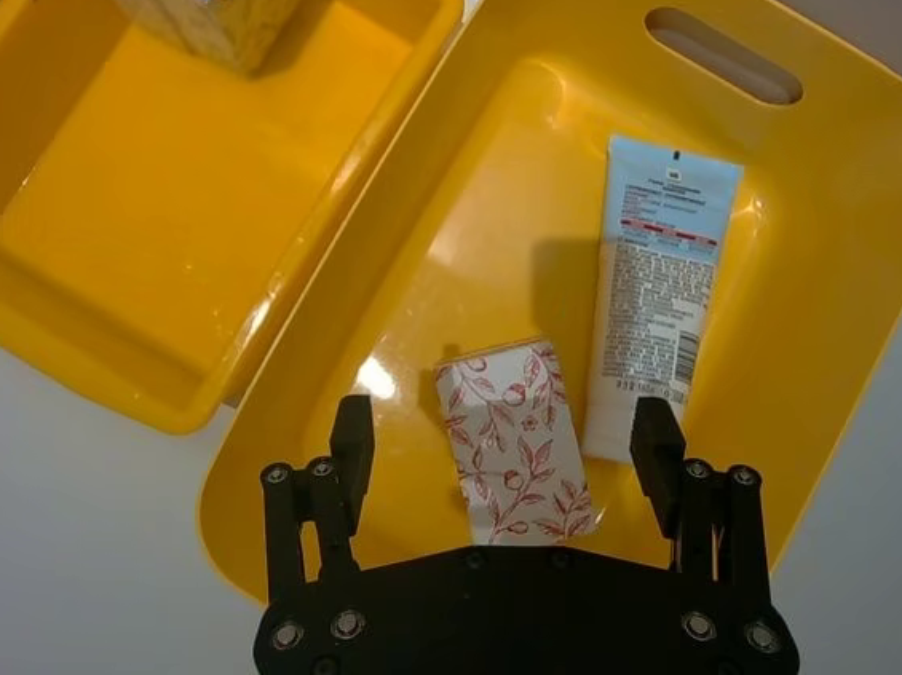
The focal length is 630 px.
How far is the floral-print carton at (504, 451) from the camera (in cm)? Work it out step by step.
True size ≈ 6.3 cm
Endpoints: (455, 463), (575, 434)
Apparent size = √((575 − 455)² + (463 − 434)²) = 123 px
Depth = focal length × true size ÷ apparent size = 630 × 6.3 ÷ 123 = 32.3 cm
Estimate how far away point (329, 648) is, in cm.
10.5
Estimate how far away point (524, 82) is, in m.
0.36
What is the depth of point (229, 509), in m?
0.24
